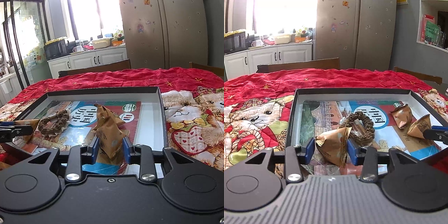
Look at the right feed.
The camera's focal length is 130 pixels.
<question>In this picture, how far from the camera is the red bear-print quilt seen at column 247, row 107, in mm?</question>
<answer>about 264 millimetres</answer>
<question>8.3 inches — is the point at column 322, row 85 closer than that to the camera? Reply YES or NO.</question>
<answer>NO</answer>
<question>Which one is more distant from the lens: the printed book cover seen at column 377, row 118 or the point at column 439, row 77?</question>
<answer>the point at column 439, row 77</answer>
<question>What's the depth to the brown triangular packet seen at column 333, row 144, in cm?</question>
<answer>about 15.6 centimetres</answer>
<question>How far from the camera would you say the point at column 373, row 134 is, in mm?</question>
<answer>about 200 millimetres</answer>
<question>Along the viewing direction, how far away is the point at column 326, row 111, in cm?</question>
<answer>about 26.4 centimetres</answer>
